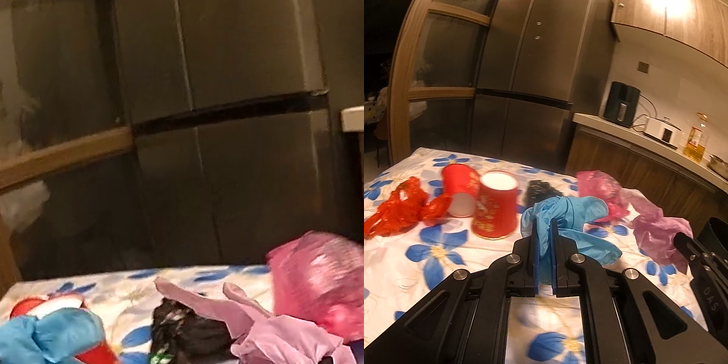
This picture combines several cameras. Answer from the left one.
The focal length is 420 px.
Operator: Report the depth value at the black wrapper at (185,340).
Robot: Its depth is about 0.295 m.
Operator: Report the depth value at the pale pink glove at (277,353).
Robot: Its depth is about 0.112 m.
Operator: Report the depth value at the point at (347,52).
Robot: Its depth is about 0.882 m.
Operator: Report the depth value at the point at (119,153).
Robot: Its depth is about 1.423 m.
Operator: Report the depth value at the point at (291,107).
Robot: Its depth is about 0.841 m.
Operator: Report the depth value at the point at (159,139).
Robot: Its depth is about 1.238 m.
